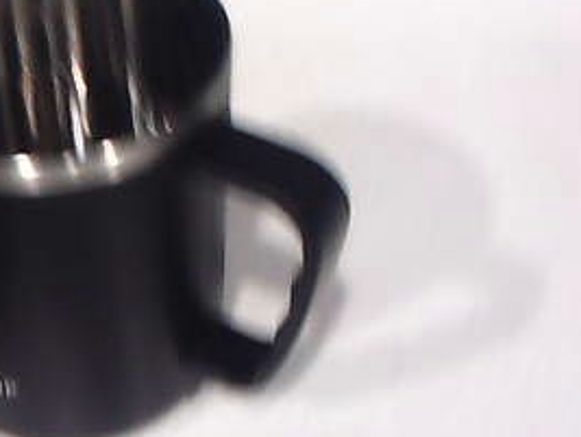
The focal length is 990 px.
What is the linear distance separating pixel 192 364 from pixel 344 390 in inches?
1.85

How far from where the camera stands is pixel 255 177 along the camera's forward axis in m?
0.198

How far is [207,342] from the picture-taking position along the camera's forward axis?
0.837ft

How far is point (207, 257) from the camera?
0.238 m

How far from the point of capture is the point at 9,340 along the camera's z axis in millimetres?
222

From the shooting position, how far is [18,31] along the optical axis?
241 mm

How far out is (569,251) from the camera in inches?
12.65

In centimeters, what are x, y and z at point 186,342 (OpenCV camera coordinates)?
(-2.6, 3.1, 25.0)

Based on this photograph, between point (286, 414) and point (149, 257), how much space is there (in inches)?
3.15

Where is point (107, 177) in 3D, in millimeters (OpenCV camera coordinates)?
(-36, -8, 190)

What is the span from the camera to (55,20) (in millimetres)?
243

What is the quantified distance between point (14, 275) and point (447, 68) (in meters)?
0.225

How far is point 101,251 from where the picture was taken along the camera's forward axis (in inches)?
8.08

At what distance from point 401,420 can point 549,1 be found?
219mm

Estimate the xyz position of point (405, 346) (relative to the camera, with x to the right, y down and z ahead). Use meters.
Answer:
(0.033, 0.037, 0.292)

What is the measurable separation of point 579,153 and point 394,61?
0.078 metres

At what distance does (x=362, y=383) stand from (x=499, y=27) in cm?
18.4

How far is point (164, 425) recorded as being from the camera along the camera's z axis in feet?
0.883
